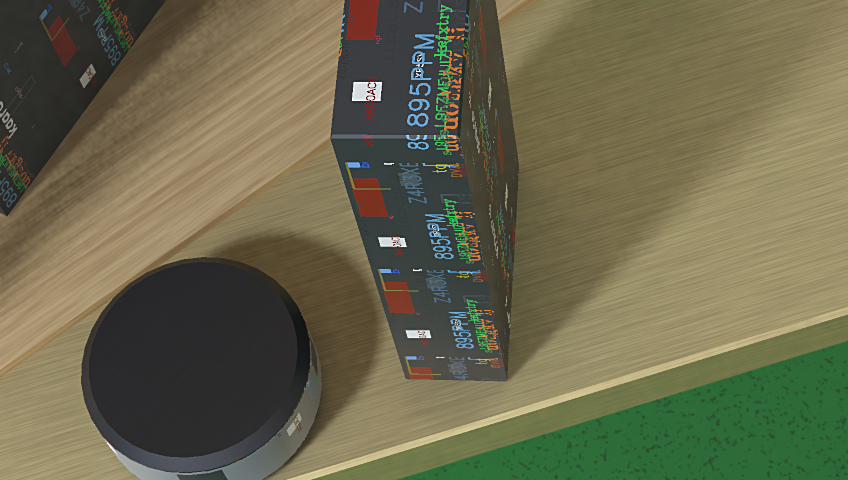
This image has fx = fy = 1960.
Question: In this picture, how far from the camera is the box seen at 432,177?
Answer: 23.3 in

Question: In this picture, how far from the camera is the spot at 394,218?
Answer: 24.3 in

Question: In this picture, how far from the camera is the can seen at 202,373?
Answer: 27.9 in

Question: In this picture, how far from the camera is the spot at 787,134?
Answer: 30.1 in

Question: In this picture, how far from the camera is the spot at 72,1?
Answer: 29.8 in

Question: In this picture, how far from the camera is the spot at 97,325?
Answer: 28.5 in

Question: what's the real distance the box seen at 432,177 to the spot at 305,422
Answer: 6.3 in

